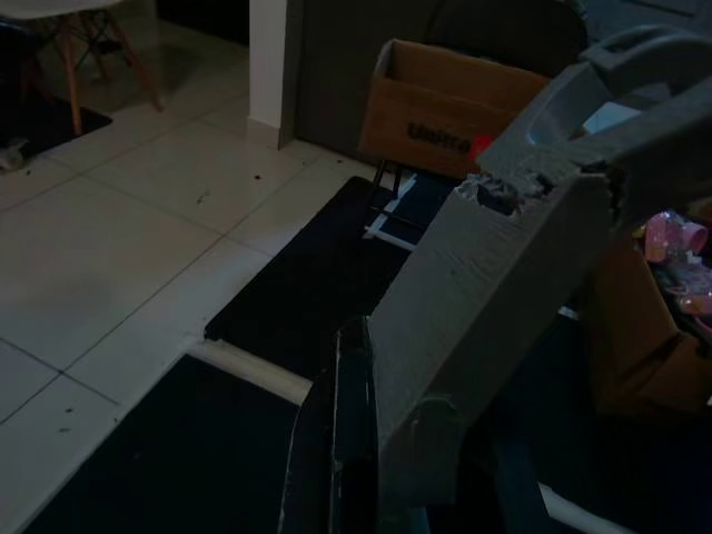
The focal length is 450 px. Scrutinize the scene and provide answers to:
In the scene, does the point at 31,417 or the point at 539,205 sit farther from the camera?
the point at 31,417

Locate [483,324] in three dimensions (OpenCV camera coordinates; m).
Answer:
(0.017, 0.008, 0.061)

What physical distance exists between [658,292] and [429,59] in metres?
0.71

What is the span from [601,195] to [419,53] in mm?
1131

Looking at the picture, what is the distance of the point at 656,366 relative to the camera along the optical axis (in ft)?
2.76

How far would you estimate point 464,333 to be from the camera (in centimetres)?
6.1

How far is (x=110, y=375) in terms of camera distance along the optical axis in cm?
94.5

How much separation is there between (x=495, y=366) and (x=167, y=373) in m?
0.97

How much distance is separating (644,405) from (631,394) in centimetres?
3.8

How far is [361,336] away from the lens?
0.278 feet

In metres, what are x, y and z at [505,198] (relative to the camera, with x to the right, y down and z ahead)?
(0.023, -0.010, 0.069)

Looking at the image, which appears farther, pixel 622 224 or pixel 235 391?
pixel 235 391

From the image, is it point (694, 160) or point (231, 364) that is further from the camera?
point (231, 364)

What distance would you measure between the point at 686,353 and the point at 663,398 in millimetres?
118

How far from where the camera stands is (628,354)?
0.90 meters

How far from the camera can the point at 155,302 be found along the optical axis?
3.576 ft

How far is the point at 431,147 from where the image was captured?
0.92 meters

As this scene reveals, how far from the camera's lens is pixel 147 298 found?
1.09 meters

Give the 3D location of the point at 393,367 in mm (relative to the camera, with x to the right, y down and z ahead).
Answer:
(6, 17, 71)

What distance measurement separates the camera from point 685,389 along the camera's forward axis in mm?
835

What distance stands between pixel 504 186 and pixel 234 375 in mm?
928
